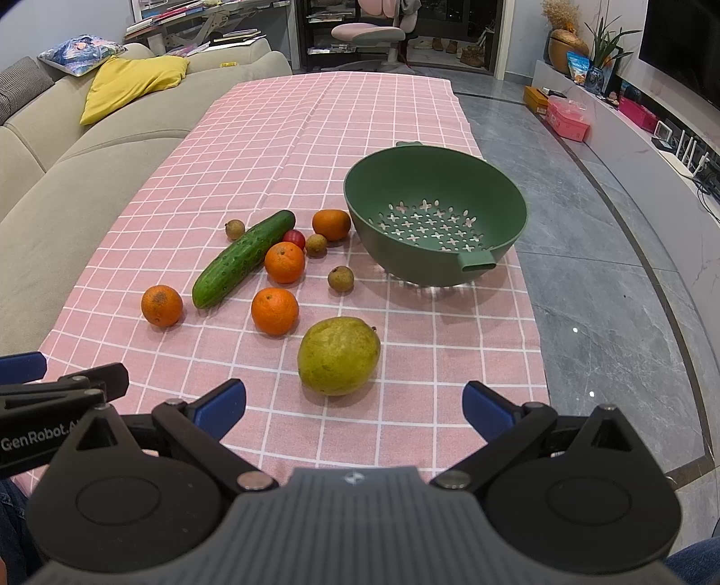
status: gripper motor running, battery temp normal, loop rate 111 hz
**Say how much deeper the point at (274, 159) sits than the point at (255, 285). (in meters)**
approx. 0.165 m

**the depth at the point at (579, 153)? (in meters)**
approx. 1.398 m

**How far is the point at (119, 355) from me, looking through this camera? (in meters)**
approx. 0.309 m

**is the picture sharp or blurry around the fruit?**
pretty sharp

**What's the range from the camera to the green mango @ (339, 356)? (in meters)**
approx. 0.246 m

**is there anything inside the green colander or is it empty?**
it's empty

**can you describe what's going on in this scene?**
a table with a pink and white checked cloth holds some loose produce, including a cucumber, a few oranges and a big yellow-green fruit, next to a green colander. two black gripper arms with blue pads reach in from the bottom. behind the table there's a beige sofa on the left, a desk chair at the back and a gray tiled floor on the right.

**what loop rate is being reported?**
111 hz

